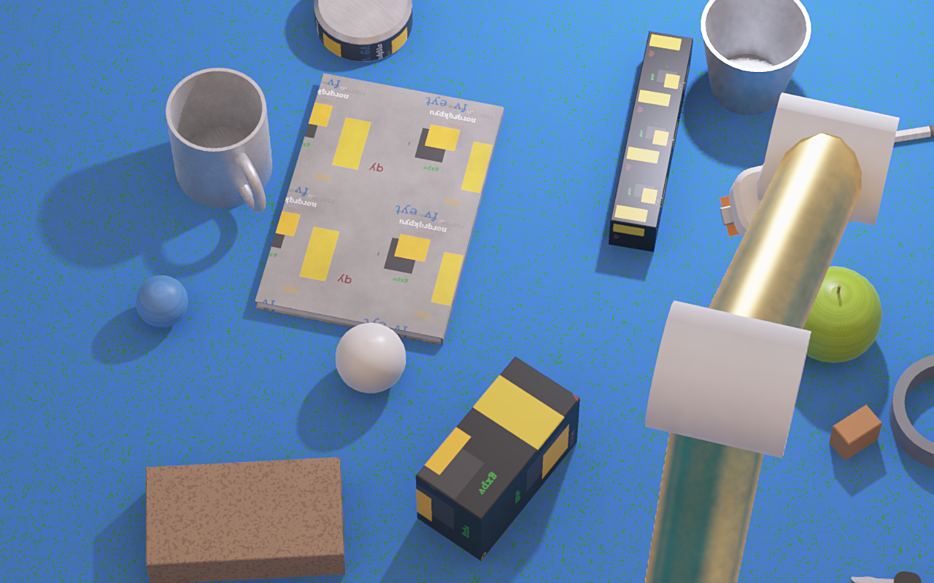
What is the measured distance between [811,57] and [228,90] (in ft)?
1.665

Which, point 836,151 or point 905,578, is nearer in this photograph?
point 836,151

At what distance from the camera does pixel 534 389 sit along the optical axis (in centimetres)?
226.8

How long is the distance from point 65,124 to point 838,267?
26.37 inches

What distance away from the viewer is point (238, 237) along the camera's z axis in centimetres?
242.7

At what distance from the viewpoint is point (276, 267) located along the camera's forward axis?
2.399 m

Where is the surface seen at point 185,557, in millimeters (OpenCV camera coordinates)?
(-217, 206, 2240)

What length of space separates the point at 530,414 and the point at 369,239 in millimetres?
246

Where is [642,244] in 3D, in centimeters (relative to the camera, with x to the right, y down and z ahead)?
(14.6, -3.9, 241.2)

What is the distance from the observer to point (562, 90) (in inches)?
98.46

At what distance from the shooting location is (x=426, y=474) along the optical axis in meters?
2.231

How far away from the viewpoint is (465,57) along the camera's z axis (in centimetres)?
251.8

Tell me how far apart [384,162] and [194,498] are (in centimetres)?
35.8

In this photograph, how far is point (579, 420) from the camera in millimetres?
2341

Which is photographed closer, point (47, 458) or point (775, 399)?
point (775, 399)

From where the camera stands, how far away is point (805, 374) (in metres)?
2.362

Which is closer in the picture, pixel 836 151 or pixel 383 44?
pixel 836 151
